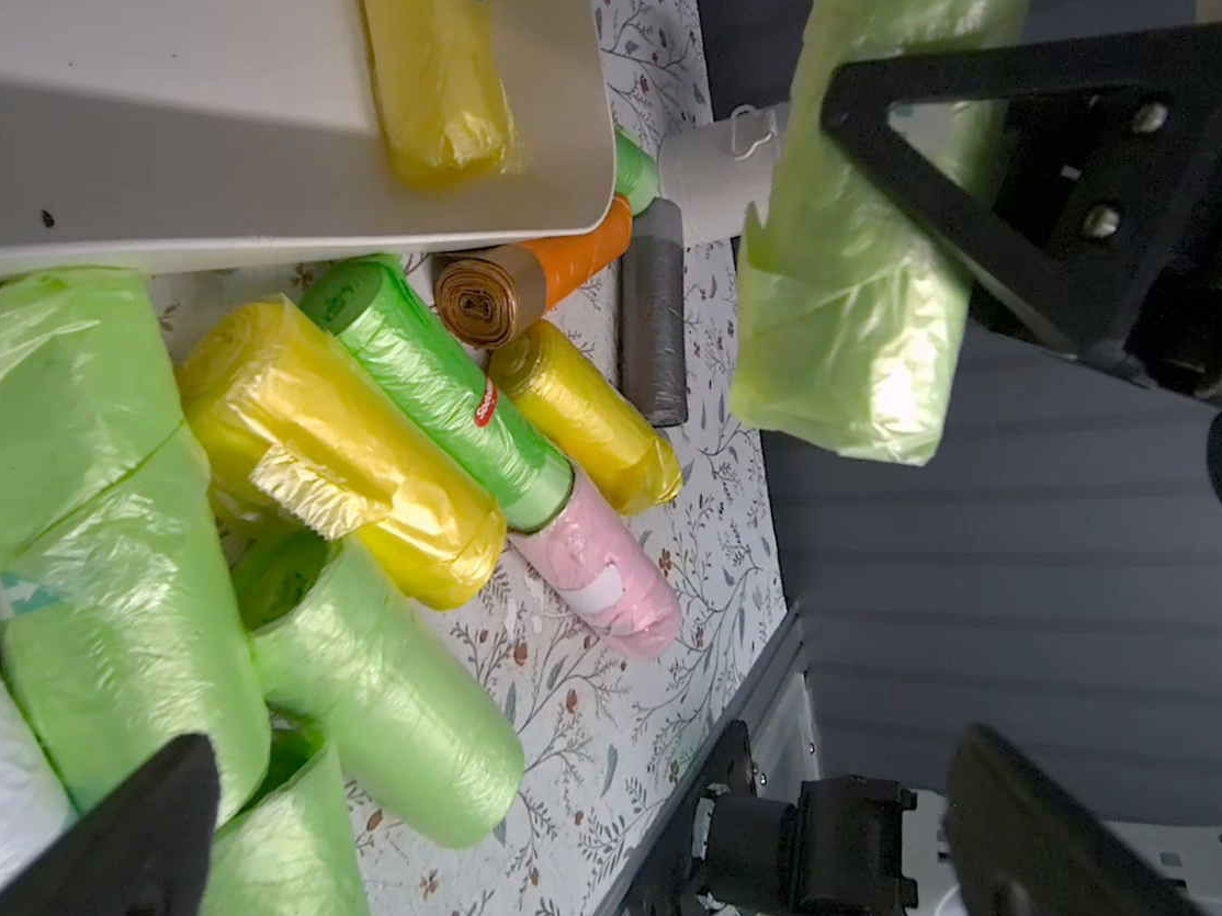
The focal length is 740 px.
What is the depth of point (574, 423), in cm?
37.8
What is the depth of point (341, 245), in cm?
21.1
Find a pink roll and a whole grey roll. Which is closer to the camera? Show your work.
Pink roll: at (580, 553), depth ≈ 35.6 cm
Whole grey roll: at (654, 264), depth ≈ 49.9 cm
Comparison: 35.6 < 49.9
Answer: pink roll
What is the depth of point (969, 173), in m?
0.168
